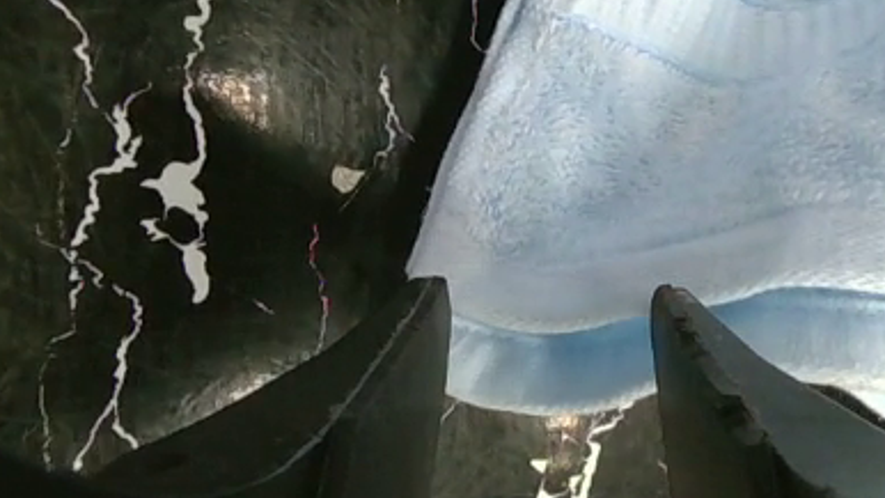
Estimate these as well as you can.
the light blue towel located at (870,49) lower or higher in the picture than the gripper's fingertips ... higher
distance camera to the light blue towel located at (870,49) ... 188 mm
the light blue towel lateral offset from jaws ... right 67 mm
